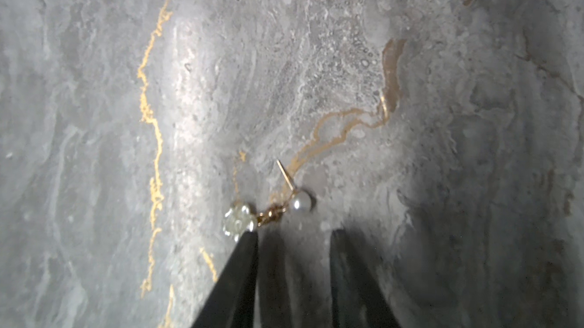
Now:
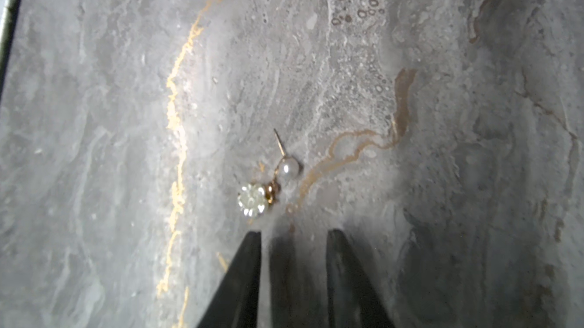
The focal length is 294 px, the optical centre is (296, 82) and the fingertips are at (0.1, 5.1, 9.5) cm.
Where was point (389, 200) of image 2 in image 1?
[381, 182]
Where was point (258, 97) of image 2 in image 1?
[235, 82]
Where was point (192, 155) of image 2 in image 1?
[168, 148]
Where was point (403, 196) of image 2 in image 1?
[396, 176]
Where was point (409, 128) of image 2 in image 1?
[400, 103]
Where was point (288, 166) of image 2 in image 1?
[270, 153]
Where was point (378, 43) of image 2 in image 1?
[362, 13]
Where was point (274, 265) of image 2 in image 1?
[263, 259]
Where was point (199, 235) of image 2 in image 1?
[181, 231]
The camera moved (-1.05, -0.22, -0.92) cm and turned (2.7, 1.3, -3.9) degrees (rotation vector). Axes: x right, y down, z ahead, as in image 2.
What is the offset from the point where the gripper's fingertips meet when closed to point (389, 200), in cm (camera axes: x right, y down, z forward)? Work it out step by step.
Match in image 1: (381, 182)
Lens distortion: small
Corrected for the turn = (381, 182) rotated by (-2.7, -1.3, 3.9) degrees = (368, 202)
Shift in x = 368 - 389 = -21 px
Pixels from centre = 368 - 296 = 72 px
Depth = (focal length * move right - pixels from centre * move ahead) / shift = (294 * (-1.05) - 72 * (-0.92)) / (-21) = (-308.7 - (-66.24)) / (-21) = -242.46 / (-21) = 11.5 cm
Right of the camera ≈ 3.7 cm
Down from the camera ≈ 4.4 cm
Offset = (right, down, depth) - fingertips = (3.7, 4.4, 11.5) - (0.1, 5.1, 9.5) = (3.6, -0.7, 2.0) cm
Between the fingers? no
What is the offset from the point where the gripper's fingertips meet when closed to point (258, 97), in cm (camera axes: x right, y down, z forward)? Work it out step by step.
Match in image 1: (235, 82)
Lens distortion: small
Corrected for the turn = (235, 82) rotated by (-2.7, -1.3, 3.9) degrees = (228, 91)
Shift in x = 228 - 258 = -30 px
Pixels from centre = 228 - 296 = -68 px
Depth = (focal length * move right - pixels from centre * move ahead) / shift = (294 * (-1.05) - (-68) * (-0.92)) / (-30) = (-308.7 - 62.56) / (-30) = -371.26 / (-30) = 12.4 cm
Right of the camera = (x - centre x) * depth / focal length = (258 - 296) * 12.4 / 294 = -1.6 cm
Down from the camera = (y - centre y) * depth / focal length = (97 - 82) * 12.4 / 294 = 0.6 cm
Offset = (right, down, depth) - fingertips = (-1.6, 0.6, 12.4) - (0.1, 5.1, 9.5) = (-1.7, -4.5, 2.9) cm
Between the fingers? no
